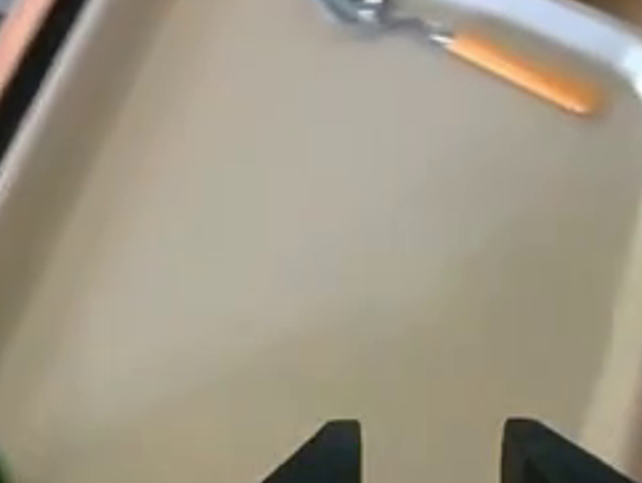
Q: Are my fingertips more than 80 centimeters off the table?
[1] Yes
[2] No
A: 2
